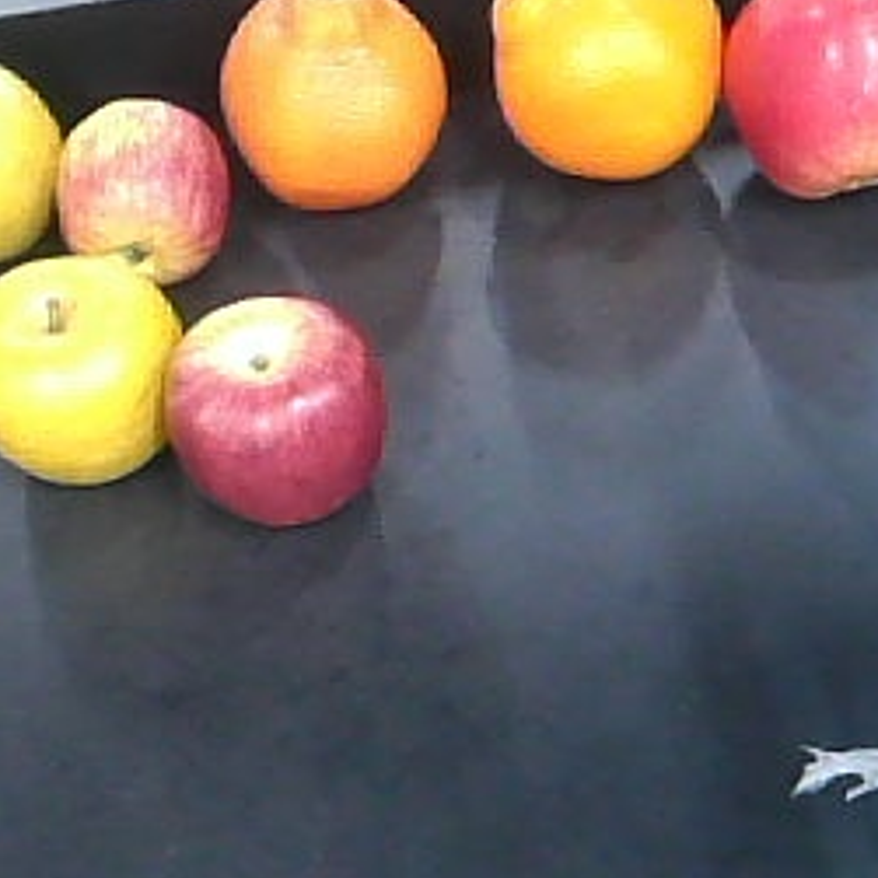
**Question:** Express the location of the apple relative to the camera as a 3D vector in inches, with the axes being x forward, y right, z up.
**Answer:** [23.0, -3.0, 1.8]

